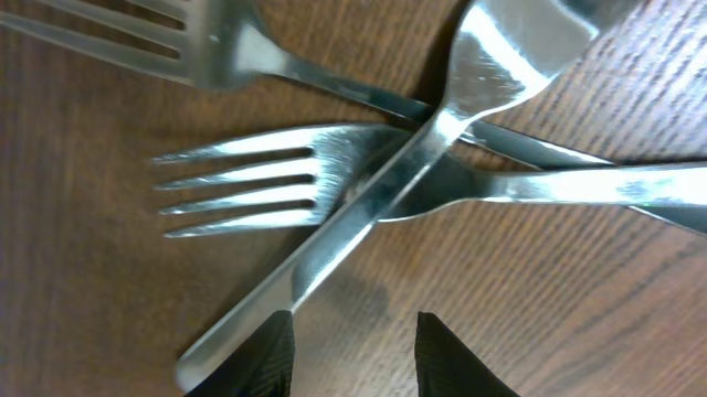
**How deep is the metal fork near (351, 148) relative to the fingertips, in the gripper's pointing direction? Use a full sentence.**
The gripper's remaining advance to be level with the metal fork near (351, 148) is 15mm.

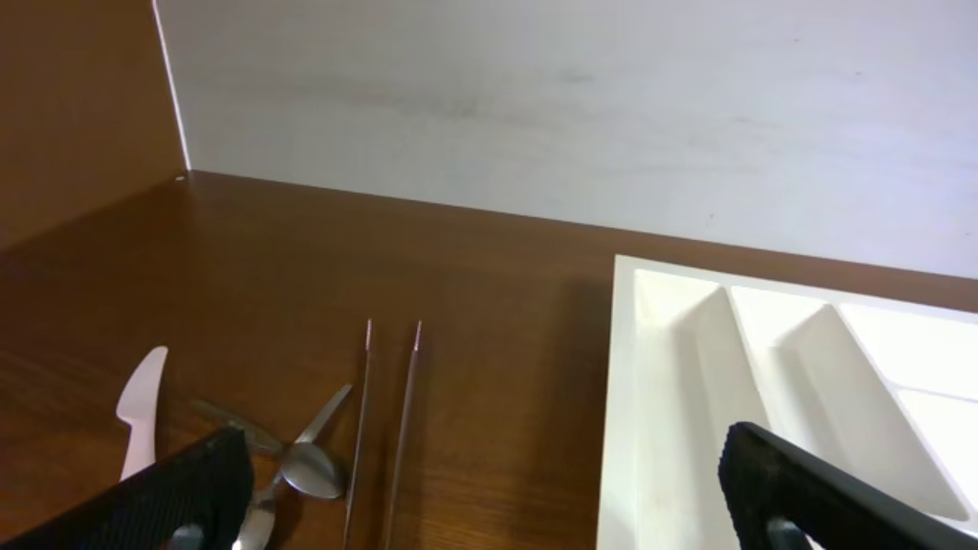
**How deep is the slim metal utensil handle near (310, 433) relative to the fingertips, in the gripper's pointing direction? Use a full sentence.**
The gripper's remaining advance to be level with the slim metal utensil handle near (310, 433) is 163mm.

